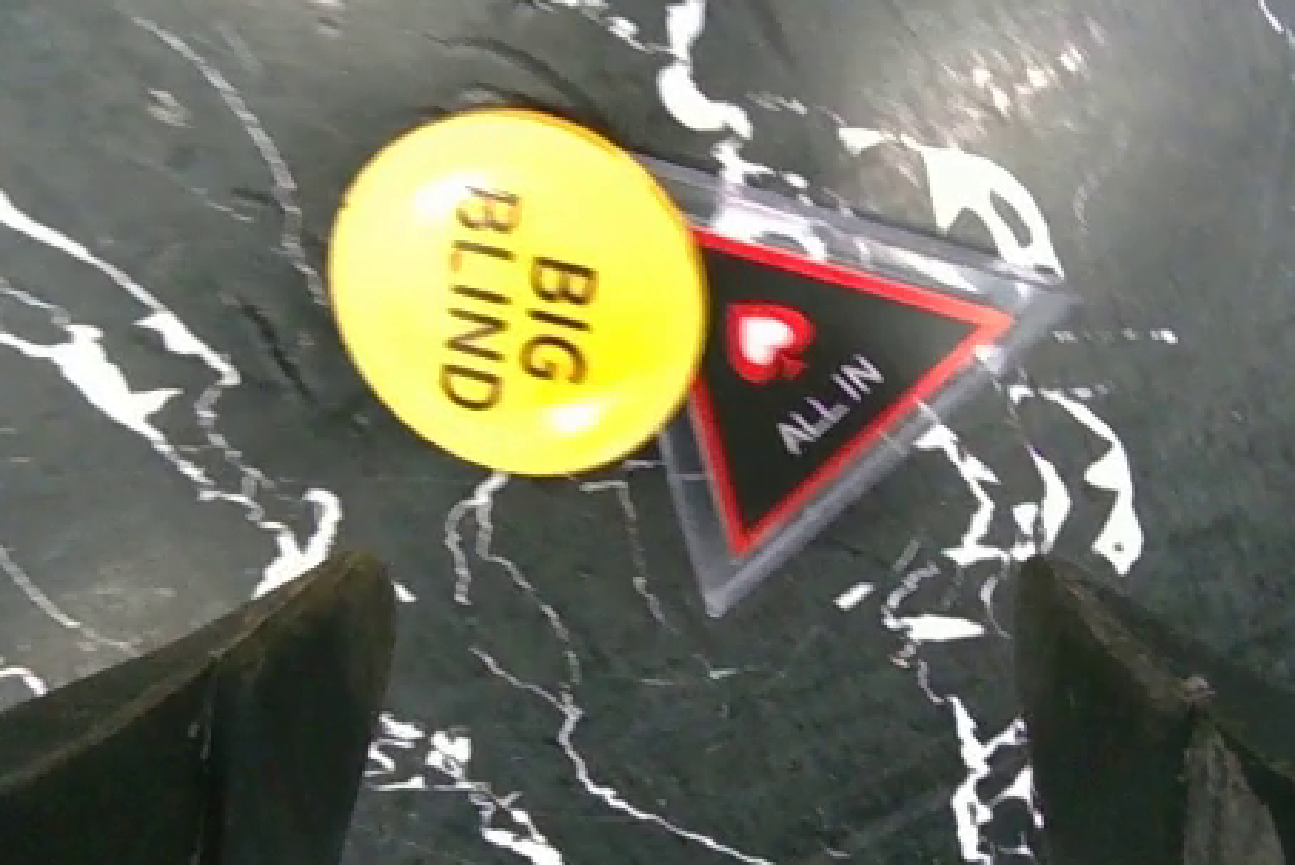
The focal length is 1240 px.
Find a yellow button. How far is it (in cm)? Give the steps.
Location: (520, 289)
Edges: (435, 124), (605, 463)
Span in pixels = √((605 − 435)² + (463 − 124)²) = 379 px
Real span ≈ 5.0 cm
Distance from the camera = focal length × real span / span in pixels = 1240 × 5.0 / 379 = 16.4 cm
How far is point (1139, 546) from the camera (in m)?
0.204
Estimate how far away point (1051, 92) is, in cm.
17.1
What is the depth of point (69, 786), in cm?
8.0
